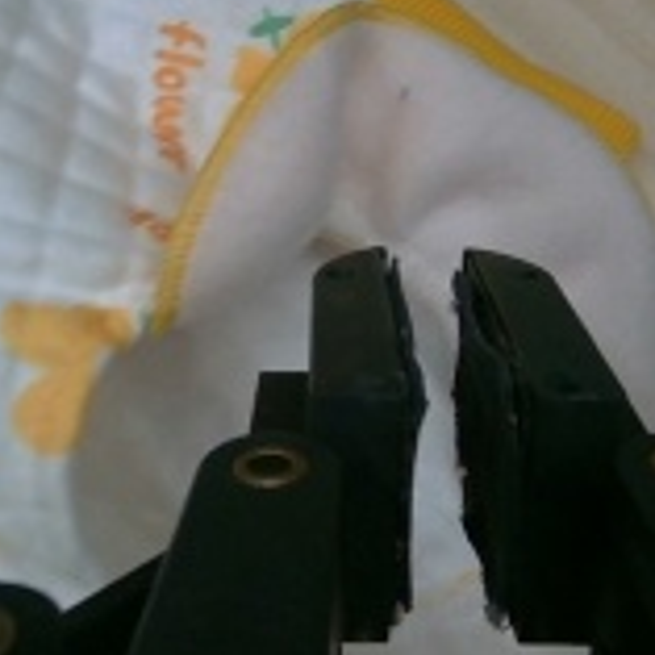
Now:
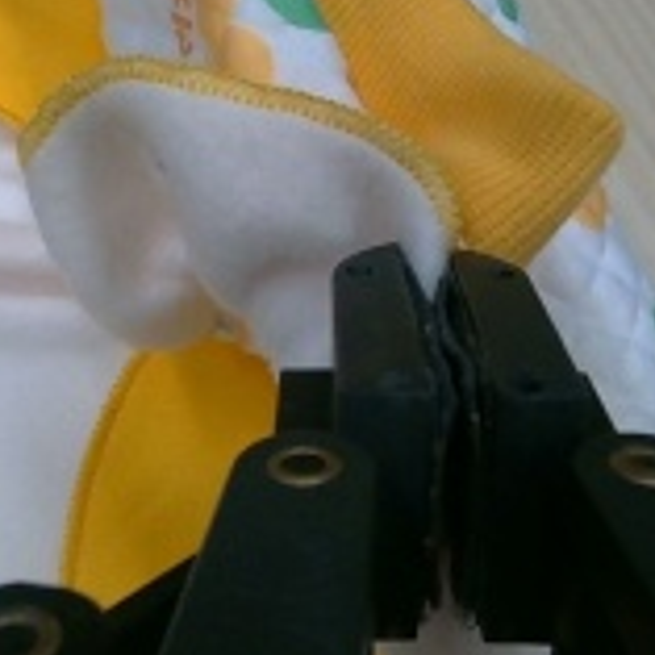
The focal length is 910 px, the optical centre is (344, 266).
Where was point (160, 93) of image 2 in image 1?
moved
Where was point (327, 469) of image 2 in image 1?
on the gripper
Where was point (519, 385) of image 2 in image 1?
on the gripper
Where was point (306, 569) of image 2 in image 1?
on the gripper
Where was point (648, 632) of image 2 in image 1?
on the gripper
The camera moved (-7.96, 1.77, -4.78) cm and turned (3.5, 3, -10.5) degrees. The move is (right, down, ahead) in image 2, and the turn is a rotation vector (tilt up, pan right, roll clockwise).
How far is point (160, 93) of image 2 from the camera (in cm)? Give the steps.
Same point in image 1: it moved, so can't triangulate
Estimated depth ≈ 9.6 cm
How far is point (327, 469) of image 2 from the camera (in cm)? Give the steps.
Same point in image 1: it moves with the camera, so can't triangulate
Estimated depth ≈ 7.0 cm
